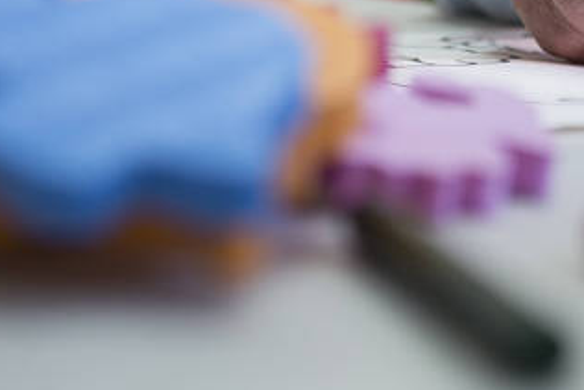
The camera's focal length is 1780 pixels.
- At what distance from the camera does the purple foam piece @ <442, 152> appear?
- 41.2 cm
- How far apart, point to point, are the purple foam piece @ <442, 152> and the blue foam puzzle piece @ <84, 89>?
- 9.5 cm
